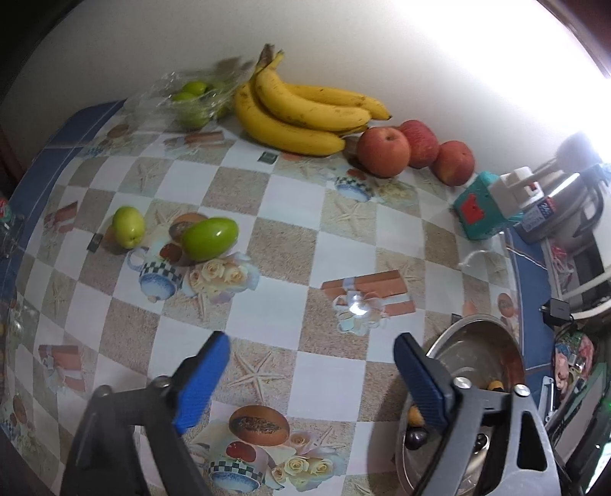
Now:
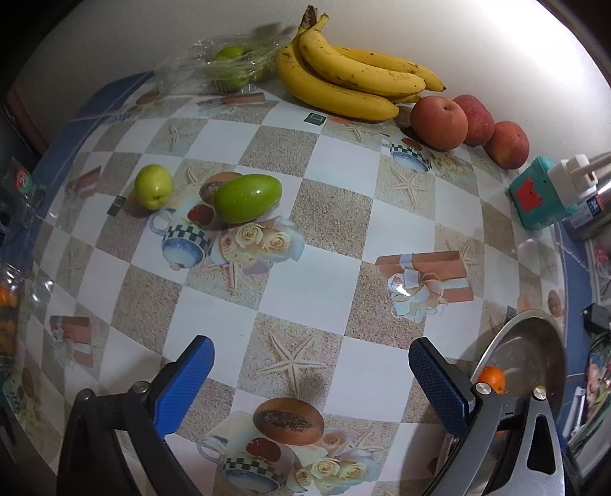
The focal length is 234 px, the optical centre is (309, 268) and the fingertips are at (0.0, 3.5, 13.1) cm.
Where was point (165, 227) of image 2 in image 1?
[141, 264]
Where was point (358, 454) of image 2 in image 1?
[324, 451]
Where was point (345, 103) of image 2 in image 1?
[295, 141]
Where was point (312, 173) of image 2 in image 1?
[264, 212]
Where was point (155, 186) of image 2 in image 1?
[130, 228]
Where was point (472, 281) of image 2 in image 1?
[413, 295]
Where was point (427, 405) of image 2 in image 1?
[380, 405]
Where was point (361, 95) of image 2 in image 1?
[309, 133]
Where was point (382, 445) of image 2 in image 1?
[343, 442]
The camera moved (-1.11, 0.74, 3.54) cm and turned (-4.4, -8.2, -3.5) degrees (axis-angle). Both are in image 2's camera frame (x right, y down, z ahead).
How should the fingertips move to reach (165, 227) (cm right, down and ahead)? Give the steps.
In image 1: (141, 264)
Lens distortion: too large to triangulate
Depth by eye: about 18.1 cm
Right of the camera: about -13.1 cm
Down from the camera: about -3.7 cm
From the fingertips = (right, down, depth) - fingertips = (-13.1, -3.7, 18.1) - (0.0, 3.5, 13.1) = (-13.1, -7.2, 5.0) cm
Would closing now pinch that exact spot? no
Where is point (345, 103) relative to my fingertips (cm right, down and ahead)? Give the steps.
In image 1: (295, 141)
Lens distortion: too large to triangulate
Depth by eye: about 21.3 cm
Right of the camera: about 4.1 cm
Down from the camera: about -18.5 cm
From the fingertips = (right, down, depth) - fingertips = (4.1, -18.5, 21.3) - (0.0, 3.5, 13.1) = (4.1, -22.0, 8.2) cm
Would closing now pinch that exact spot? no
